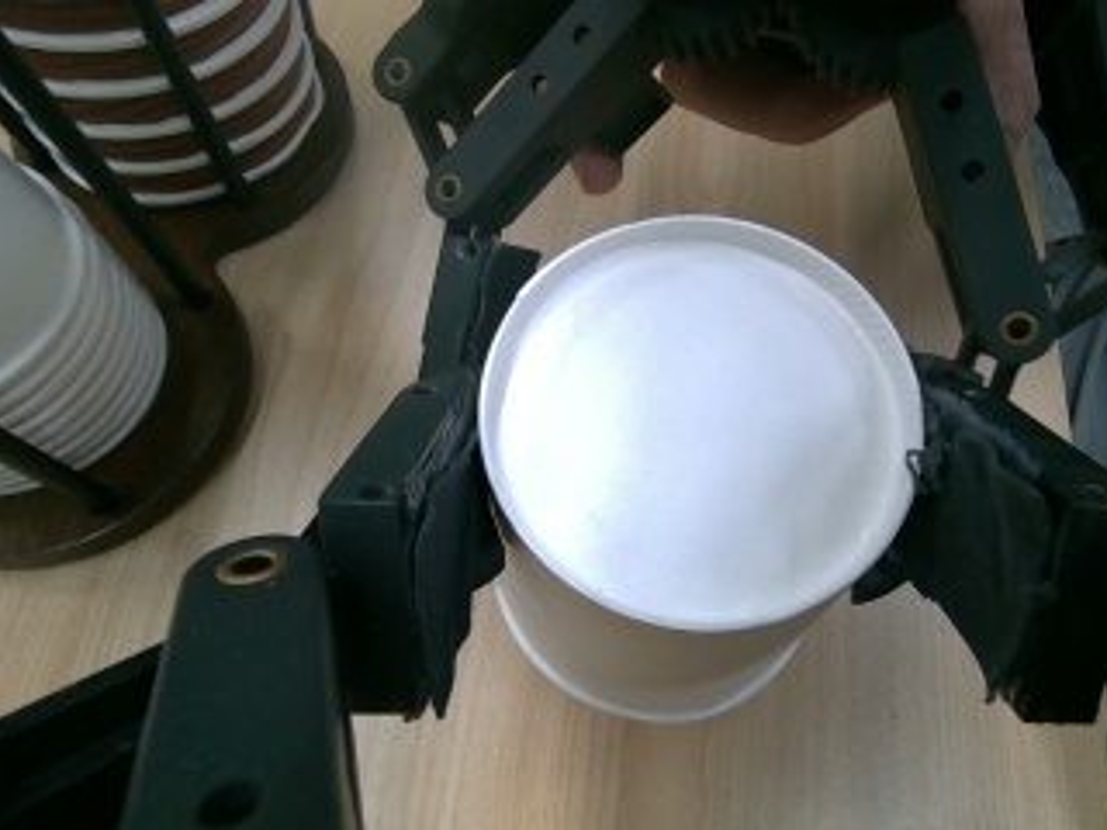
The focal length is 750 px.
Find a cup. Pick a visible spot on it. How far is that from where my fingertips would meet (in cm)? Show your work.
Where the fingertips would meet: at (679, 464), depth ≈ 11.4 cm
Cup: at (697, 468), depth ≈ 8.4 cm
Ahead = object depth − fingertip depth = 8.4 − 11.4 = -3.0 cm
Right of the fingertips ≈ -0.1 cm
Down from the fingertips ≈ -0.1 cm
Straight-line distance = √(ahead² + right² + down²) = √((-3.0)² + (-0.1)² + (-0.1)²) = 3.0 cm
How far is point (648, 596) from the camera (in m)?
0.077
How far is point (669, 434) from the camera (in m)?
0.086
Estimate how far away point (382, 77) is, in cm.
13.7
